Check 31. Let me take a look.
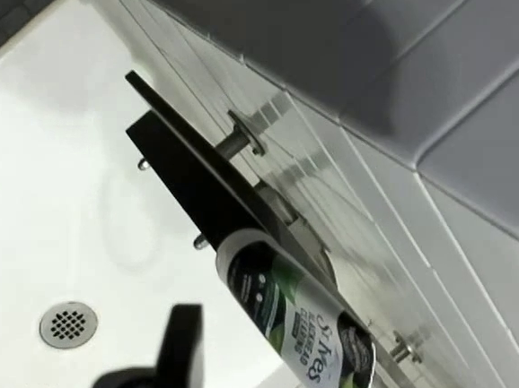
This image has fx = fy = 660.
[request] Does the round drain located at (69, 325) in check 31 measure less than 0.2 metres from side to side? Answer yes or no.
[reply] yes
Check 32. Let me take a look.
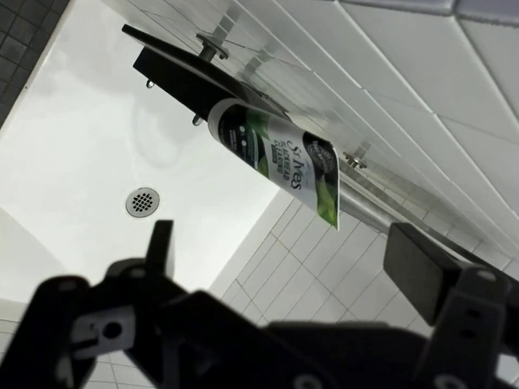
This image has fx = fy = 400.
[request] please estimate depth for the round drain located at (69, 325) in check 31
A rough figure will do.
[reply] 1.4 metres
